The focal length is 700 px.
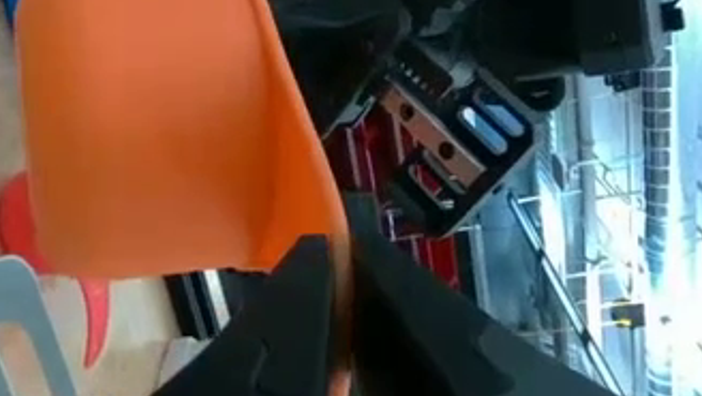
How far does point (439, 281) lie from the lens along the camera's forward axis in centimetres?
8.8

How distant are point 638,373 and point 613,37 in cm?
483.7

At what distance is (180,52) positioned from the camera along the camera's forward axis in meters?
0.14

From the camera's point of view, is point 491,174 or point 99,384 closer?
point 491,174

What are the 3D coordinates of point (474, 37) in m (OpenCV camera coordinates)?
(0.052, -0.070, 0.304)

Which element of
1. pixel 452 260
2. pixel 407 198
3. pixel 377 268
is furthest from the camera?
pixel 452 260

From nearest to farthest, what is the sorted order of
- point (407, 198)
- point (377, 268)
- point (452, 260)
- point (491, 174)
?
point (377, 268) → point (491, 174) → point (407, 198) → point (452, 260)

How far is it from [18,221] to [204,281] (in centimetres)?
38.3

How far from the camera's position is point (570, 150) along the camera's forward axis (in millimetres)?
4683

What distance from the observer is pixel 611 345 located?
4813 millimetres

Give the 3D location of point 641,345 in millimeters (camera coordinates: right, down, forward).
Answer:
(1760, 895, 4594)

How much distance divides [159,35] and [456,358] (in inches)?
3.86

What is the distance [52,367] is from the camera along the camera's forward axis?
0.30m

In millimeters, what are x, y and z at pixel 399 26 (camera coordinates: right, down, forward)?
(16, -58, 235)

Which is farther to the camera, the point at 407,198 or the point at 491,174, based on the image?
the point at 407,198

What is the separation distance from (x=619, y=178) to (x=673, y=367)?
45.53 inches

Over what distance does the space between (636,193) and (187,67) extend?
4718 mm

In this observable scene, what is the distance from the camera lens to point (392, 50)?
0.788ft

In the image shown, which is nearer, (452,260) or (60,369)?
(60,369)

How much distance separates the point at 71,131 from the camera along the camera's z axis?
134mm

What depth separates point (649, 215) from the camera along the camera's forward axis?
4.43 meters

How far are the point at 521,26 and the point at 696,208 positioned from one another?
4.47 m

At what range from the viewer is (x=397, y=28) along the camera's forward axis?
23.5 centimetres
